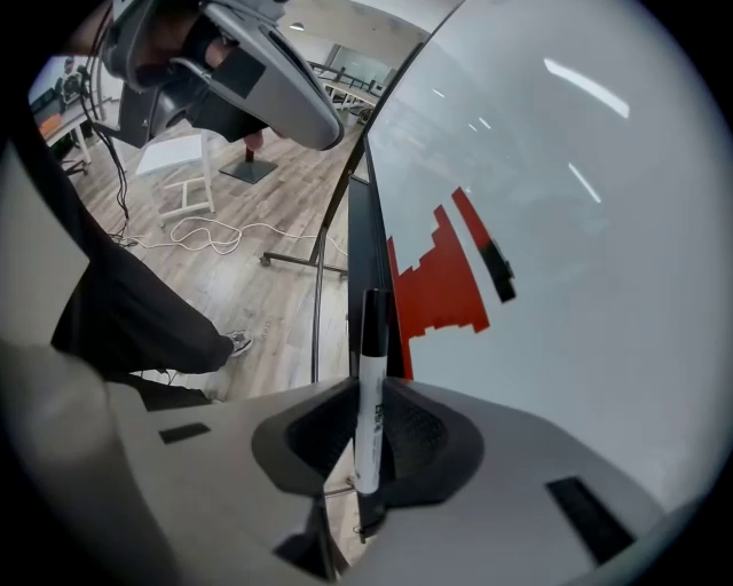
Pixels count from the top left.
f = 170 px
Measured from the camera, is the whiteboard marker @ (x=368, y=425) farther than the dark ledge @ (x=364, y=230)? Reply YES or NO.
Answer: NO.
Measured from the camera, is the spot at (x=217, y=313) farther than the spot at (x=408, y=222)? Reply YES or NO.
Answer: YES.
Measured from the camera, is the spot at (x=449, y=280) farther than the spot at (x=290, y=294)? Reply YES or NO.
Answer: NO.
